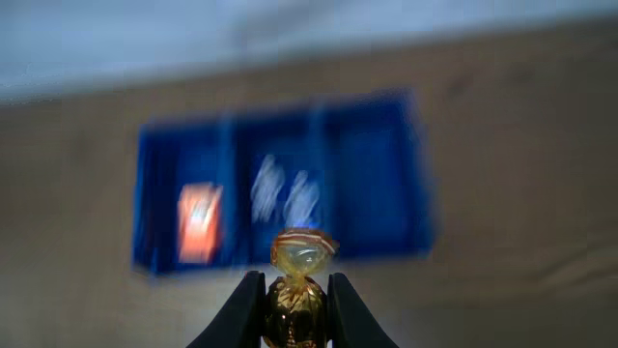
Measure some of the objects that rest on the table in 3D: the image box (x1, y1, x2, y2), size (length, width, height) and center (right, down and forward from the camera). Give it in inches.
1. blue compartment tray: [133, 92, 434, 274], [11.6, 6.4, 3.3], [-1.1, 0.6, 14.1] in

